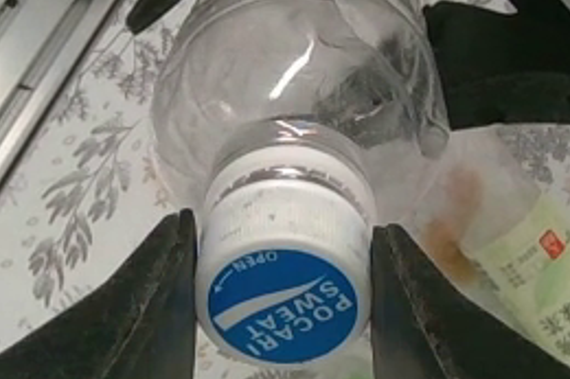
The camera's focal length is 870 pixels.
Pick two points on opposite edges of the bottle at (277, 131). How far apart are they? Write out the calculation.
True size ≈ 6.3 cm
Endpoints: (159, 161), (439, 91)
Size in pixels = sqrt((439 - 159)^2 + (161 - 91)^2) = 289 px
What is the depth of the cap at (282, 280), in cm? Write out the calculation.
True size ≈ 3.7 cm
Endpoints: (279, 365), (289, 146)
Size in pixels = sqrt((289 - 279)^2 + (365 - 146)^2) = 219 px
Distance from the camera = focal length * true size / size in pixels = 870 * 3.7 / 219 = 14.7 cm
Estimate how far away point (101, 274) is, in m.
0.450
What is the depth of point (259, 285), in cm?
13.6
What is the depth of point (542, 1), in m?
0.208
